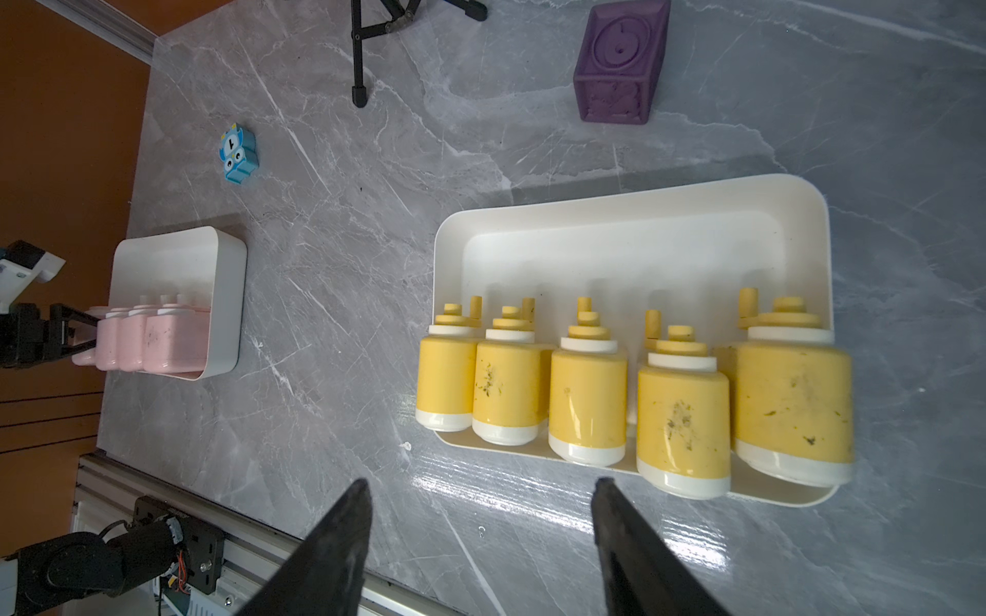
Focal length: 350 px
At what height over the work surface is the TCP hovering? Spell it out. twenty-one centimetres
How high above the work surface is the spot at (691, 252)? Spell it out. zero centimetres
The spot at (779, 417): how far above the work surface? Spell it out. nine centimetres
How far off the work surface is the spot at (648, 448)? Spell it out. eight centimetres
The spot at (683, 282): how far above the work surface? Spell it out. zero centimetres
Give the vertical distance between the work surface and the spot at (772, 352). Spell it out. eight centimetres
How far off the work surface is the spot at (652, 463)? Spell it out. eight centimetres
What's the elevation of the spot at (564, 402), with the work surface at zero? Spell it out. nine centimetres
